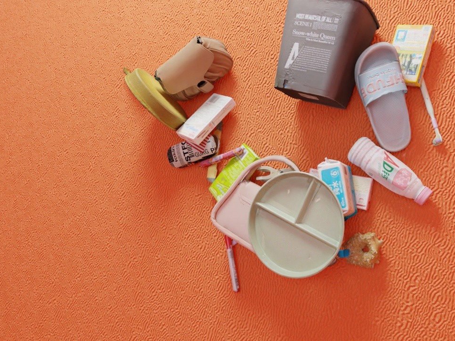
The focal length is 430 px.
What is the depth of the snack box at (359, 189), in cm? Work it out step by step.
Edges: (309, 171), (373, 182)
Actual span across the line of sight ≈ 15.3 cm
Span in pixels = √((373 - 309)² + (182 - 171)²) = 65 px
Distance from the camera = focal length · actual span / span in pixels = 430 · 15.3 / 65 = 101.2 cm
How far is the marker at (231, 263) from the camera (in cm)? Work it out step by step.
Edges: (228, 236), (235, 292)
Actual span across the line of sight ≈ 14.1 cm
Span in pixels = √((235 - 228)² + (292 - 236)²) = 56 px
Distance from the camera = focal length · actual span / span in pixels = 430 · 14.1 / 56 = 108.3 cm
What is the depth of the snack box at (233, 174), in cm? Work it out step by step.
Edges: (252, 149), (211, 193)
Actual span across the line of sight ≈ 15.5 cm
Span in pixels = √((252 - 211)² + (193 - 149)²) = 60 px
Distance from the camera = focal length · actual span / span in pixels = 430 · 15.5 / 60 = 111.1 cm
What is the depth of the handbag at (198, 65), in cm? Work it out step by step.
Edges: (166, 93), (224, 44)
Actual span across the line of sight ≈ 20.3 cm
Span in pixels = √((224 - 166)² + (93 - 44)²) = 76 px
Distance from the camera = focal length · actual span / span in pixels = 430 · 20.3 / 76 = 114.9 cm
